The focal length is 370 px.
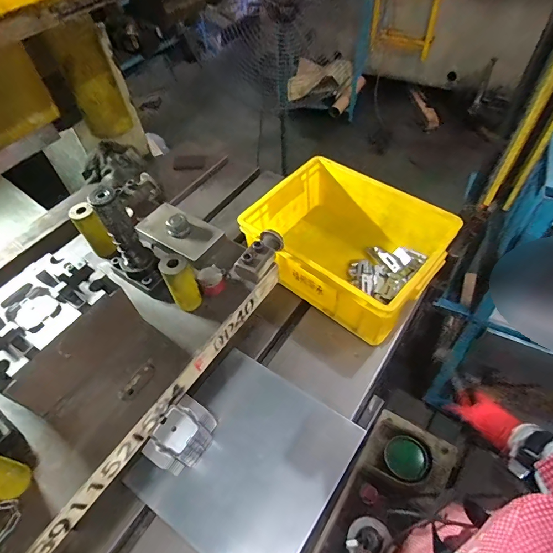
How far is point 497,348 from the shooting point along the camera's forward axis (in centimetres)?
105.2

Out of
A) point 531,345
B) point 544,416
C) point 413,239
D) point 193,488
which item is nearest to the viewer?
point 193,488

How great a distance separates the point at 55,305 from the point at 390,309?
1.571 feet

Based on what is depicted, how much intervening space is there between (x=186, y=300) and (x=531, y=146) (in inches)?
27.96

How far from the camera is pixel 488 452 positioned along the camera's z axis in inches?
23.51

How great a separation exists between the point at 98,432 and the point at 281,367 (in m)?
0.31

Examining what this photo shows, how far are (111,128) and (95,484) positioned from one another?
0.41 meters

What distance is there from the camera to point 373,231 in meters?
0.82

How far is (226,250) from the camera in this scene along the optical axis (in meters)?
0.67

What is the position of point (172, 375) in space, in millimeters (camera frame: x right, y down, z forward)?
(-145, 138, 511)

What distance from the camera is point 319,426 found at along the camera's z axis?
584mm

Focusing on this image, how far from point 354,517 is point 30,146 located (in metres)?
1.22

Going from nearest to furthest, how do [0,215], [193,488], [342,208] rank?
[193,488] < [342,208] < [0,215]

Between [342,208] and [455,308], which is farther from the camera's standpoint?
[455,308]

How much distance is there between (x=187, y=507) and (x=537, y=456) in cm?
47.8

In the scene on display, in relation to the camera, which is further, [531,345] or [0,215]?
[0,215]

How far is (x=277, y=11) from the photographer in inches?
57.43

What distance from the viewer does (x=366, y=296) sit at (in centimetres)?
58.1

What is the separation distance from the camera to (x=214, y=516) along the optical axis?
20.03 inches

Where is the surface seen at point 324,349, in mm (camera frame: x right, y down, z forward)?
(87, 133, 669)

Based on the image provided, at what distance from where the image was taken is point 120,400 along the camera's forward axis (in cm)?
50.5

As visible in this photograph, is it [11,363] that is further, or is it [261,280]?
[261,280]

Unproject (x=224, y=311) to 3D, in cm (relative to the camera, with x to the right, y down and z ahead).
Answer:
(-8.6, 5.9, 61.3)
